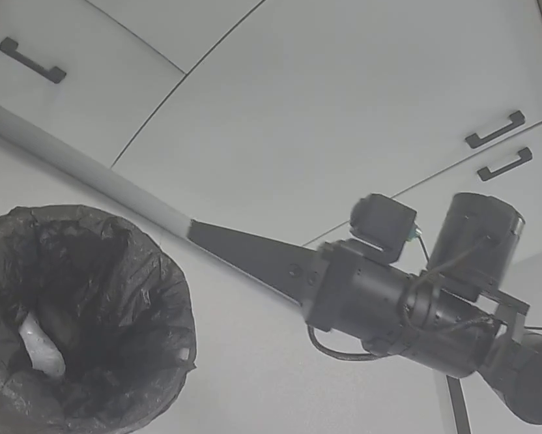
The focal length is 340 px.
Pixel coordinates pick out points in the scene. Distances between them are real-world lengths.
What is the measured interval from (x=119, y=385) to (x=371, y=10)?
51.2cm

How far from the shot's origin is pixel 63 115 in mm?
485

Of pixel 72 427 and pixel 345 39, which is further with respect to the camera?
pixel 345 39

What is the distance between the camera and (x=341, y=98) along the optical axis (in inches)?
19.31

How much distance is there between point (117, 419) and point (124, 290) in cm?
15.4

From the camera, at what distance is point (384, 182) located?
59.9cm

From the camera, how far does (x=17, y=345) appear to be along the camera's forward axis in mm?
234

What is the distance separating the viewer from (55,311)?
13.57 inches

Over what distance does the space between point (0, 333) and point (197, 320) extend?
0.48 metres

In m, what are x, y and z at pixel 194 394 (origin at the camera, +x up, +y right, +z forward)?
(-0.328, -0.148, 0.567)

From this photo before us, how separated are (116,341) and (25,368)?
136 millimetres

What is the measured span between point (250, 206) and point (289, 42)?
301 mm

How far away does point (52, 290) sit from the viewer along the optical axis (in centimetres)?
33.7

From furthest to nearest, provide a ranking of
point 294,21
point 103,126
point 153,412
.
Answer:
1. point 103,126
2. point 294,21
3. point 153,412

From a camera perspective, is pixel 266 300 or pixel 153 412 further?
pixel 266 300

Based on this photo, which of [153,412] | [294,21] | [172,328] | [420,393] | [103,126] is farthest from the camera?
[420,393]

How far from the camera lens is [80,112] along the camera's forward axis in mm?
486

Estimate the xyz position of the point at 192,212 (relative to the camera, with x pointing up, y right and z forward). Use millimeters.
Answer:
(11, -150, 651)

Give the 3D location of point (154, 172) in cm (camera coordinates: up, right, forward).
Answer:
(8.2, -19.7, 57.9)

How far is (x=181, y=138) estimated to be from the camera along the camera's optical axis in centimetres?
53.3

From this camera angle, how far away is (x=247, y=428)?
61.1 cm

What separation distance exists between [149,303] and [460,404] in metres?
2.45

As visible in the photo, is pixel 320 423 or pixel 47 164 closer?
pixel 47 164
